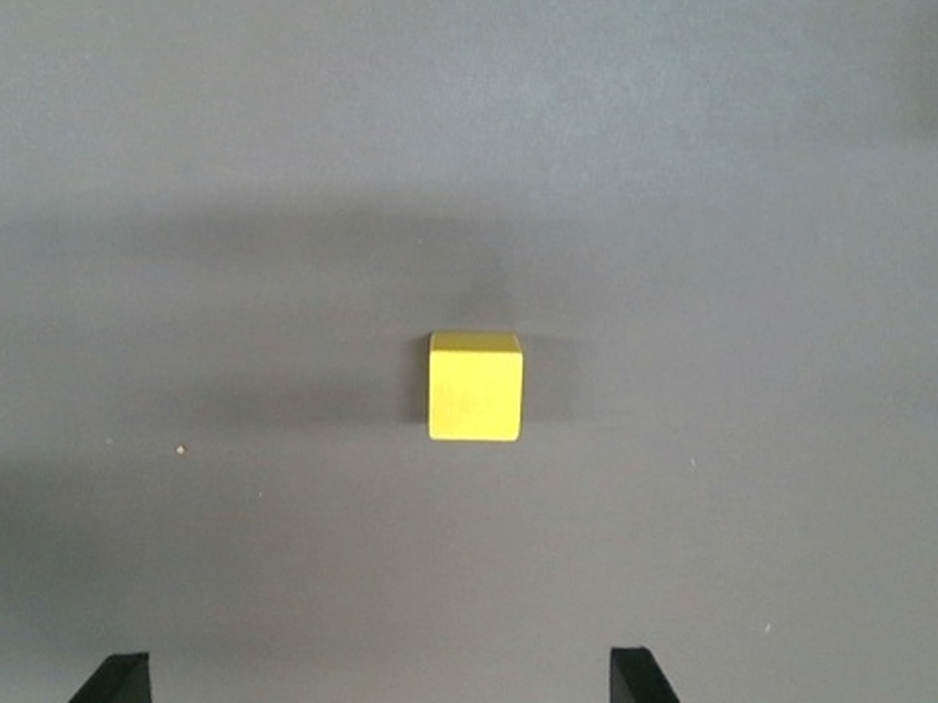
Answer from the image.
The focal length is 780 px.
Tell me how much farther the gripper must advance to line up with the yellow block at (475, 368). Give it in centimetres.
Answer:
Approximately 25.5 centimetres.
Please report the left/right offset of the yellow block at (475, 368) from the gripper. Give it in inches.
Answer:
1.4 inches to the right.
